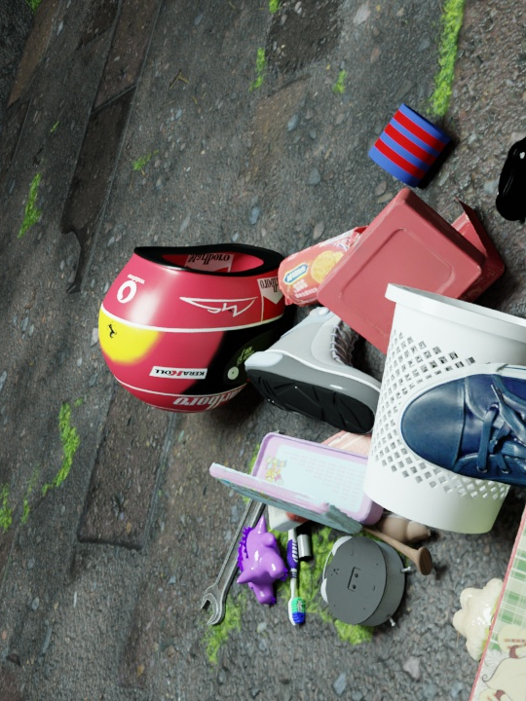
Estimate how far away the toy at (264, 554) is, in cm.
111.6
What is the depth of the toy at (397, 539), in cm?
95.7
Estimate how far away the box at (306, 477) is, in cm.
100.5
